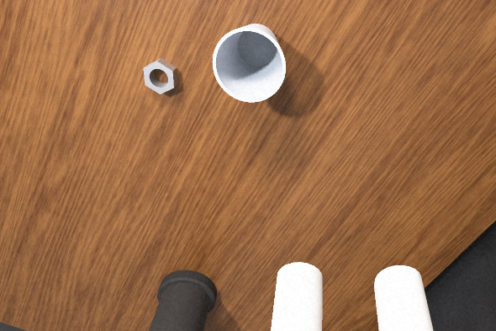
remaining stroke from the jaw tips to the nut @ (x=154, y=82): 35.4 centimetres
forward TCP travel left to the cup @ (x=249, y=63): 37.0 centimetres
the surface at (x=203, y=91) separation from fingertips: 41.1 centimetres
fingertip distance (the surface at (x=129, y=24)): 43.4 centimetres
lateral gap from the gripper to the nut @ (x=154, y=82): left 20.1 centimetres
